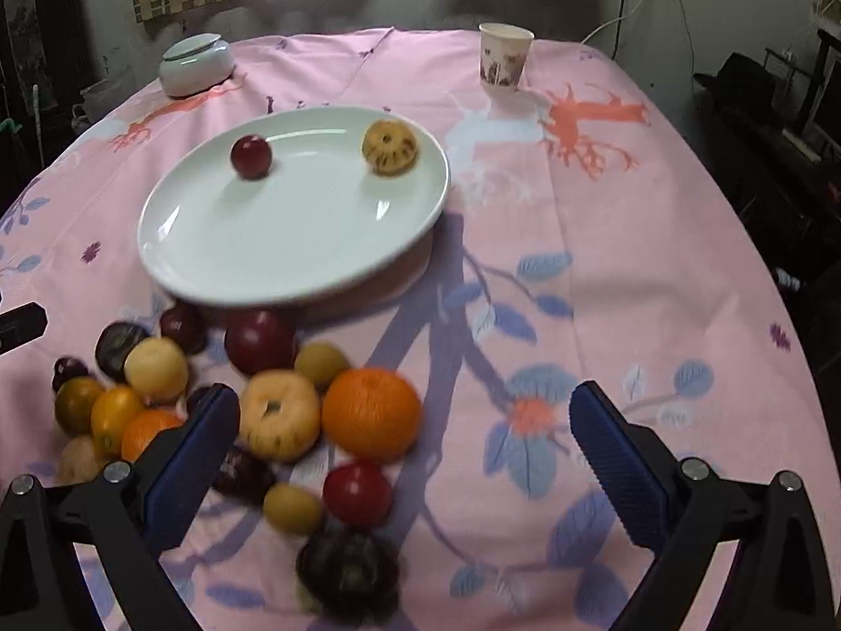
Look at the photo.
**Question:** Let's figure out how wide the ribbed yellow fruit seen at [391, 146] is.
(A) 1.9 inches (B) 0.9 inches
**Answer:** (A) 1.9 inches

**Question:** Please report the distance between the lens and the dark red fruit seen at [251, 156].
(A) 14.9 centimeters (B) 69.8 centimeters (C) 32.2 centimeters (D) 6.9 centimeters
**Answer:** (C) 32.2 centimeters

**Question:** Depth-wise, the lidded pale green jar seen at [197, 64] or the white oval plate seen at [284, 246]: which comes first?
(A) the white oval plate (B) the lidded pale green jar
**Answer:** (A) the white oval plate

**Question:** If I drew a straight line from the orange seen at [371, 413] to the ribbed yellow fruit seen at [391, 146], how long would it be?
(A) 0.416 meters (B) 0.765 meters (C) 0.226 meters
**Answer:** (C) 0.226 meters

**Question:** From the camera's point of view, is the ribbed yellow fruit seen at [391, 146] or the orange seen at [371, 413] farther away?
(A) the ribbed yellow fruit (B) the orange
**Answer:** (A) the ribbed yellow fruit

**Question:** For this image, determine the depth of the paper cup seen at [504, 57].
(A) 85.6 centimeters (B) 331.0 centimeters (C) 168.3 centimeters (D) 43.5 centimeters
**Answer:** (D) 43.5 centimeters

